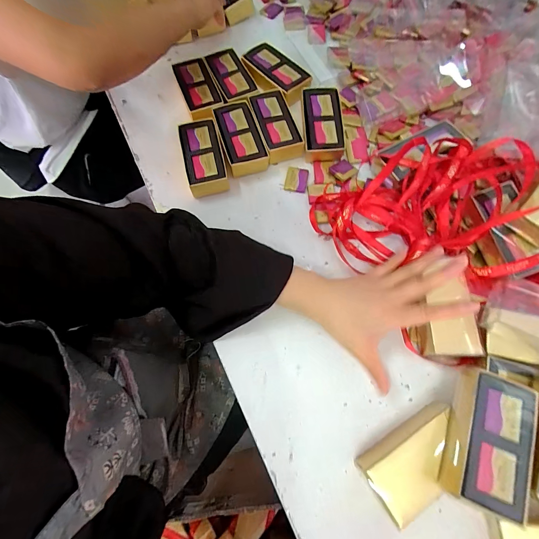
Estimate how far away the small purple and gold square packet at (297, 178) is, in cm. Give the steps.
Opposite edges: (298, 168), (294, 192)
Physical span ≈ 3.7 cm
Span in pixels = √((298 - 294)² + (192 - 168)²) = 24 px
Focal length ≈ 290 px
Distance = focal length · physical span / span in pixels = 290 · 3.7 / 24 = 44.7 cm
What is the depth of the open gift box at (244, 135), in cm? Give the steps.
Opposite edges: (228, 104), (253, 174)
Physical span ≈ 11.0 cm
Span in pixels = √((253 - 228)² + (174 - 104)²) = 74 px
Distance = focal length · physical span / span in pixels = 290 · 11.0 / 74 = 43.1 cm
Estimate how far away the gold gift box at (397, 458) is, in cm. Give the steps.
Opposite edges: (361, 471), (450, 406)
Physical span ≈ 11.5 cm
Span in pixels = √((450 - 361)² + (471 - 406)²) = 110 px
Distance = focal length · physical span / span in pixels = 290 · 11.5 / 110 = 30.3 cm
